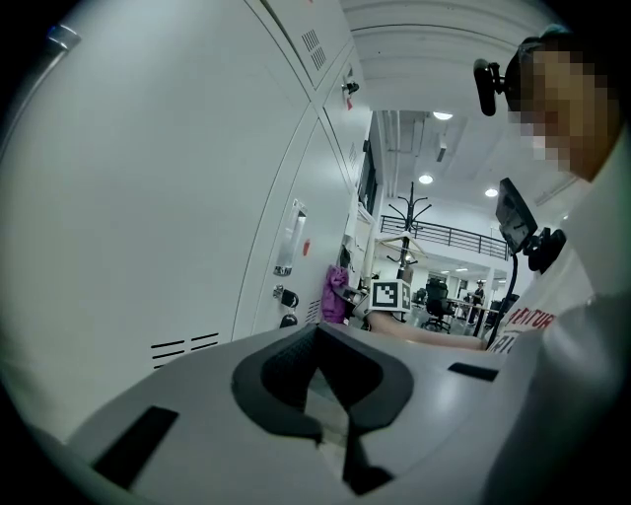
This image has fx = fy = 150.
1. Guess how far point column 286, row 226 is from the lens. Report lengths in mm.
194 millimeters.
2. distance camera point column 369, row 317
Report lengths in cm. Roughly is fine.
Approximately 30 centimeters.
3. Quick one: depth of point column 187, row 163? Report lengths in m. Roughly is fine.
Point column 187, row 163 sits about 0.07 meters away.
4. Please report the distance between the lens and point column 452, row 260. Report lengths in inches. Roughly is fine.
Its depth is about 190 inches.
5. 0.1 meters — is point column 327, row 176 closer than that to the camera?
No.
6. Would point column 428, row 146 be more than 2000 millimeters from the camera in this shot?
Yes.
